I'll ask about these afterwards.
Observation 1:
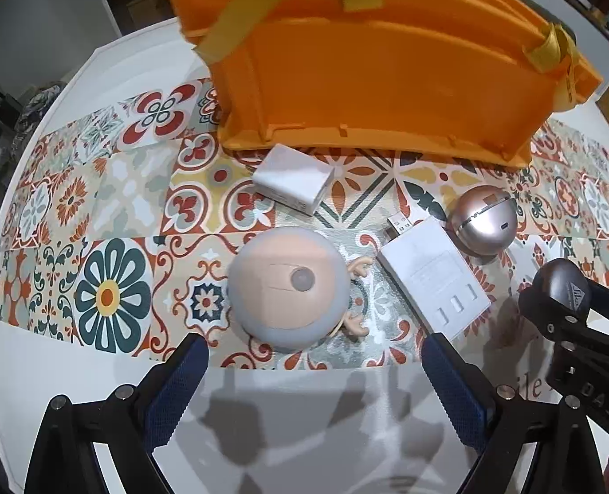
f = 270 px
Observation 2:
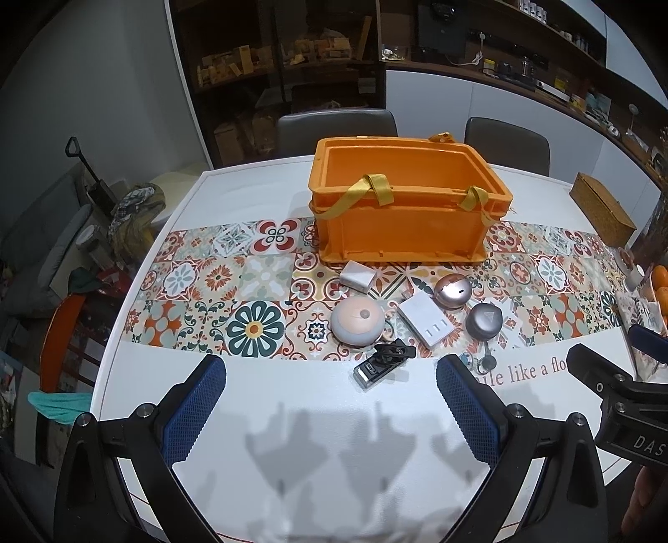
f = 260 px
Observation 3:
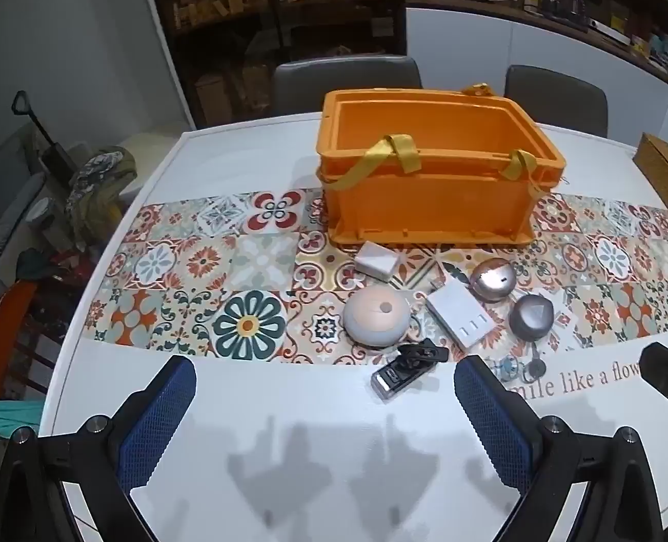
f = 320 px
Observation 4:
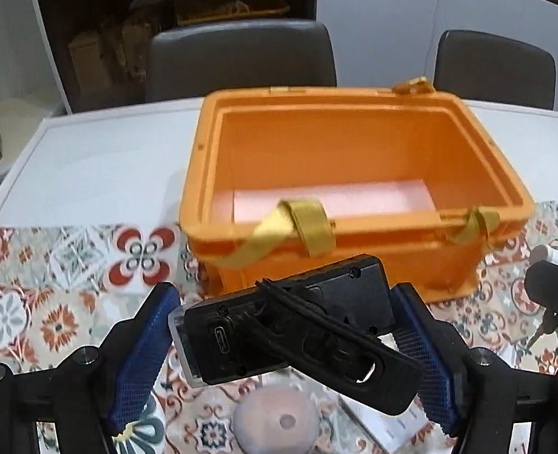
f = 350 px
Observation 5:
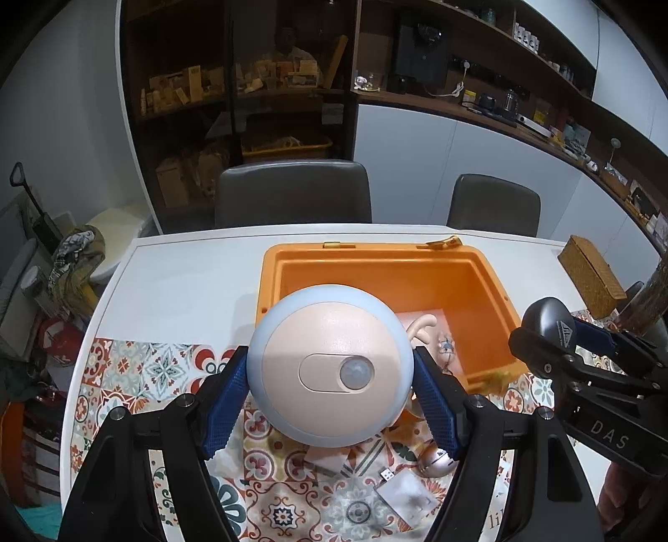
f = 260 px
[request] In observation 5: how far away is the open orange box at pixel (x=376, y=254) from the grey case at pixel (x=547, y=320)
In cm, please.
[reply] 21.8 cm
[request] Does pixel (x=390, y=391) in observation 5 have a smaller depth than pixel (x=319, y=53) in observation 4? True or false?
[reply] true
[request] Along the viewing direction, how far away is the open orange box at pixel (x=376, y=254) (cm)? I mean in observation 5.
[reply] 30.9 cm
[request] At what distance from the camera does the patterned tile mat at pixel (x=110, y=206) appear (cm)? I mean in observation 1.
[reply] 20.3 cm
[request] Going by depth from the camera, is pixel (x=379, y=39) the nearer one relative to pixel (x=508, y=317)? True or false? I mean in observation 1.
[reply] true
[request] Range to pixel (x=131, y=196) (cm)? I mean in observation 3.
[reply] 104.6 cm
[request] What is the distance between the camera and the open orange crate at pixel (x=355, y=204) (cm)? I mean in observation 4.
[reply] 42.1 cm
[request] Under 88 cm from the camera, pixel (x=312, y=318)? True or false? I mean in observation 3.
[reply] true
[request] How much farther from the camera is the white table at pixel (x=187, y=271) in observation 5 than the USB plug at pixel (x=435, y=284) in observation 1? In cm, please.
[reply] 30.4 cm
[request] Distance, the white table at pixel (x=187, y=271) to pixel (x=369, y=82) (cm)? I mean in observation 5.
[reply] 91.5 cm
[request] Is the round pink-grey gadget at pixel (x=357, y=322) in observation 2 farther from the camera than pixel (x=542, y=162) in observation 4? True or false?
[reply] false
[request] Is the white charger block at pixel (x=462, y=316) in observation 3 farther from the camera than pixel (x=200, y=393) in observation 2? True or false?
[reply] true
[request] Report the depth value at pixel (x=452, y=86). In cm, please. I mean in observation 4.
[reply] 60.8 cm
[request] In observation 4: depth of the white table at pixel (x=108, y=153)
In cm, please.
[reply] 51.2 cm
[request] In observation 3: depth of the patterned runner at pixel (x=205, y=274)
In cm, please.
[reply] 41.3 cm
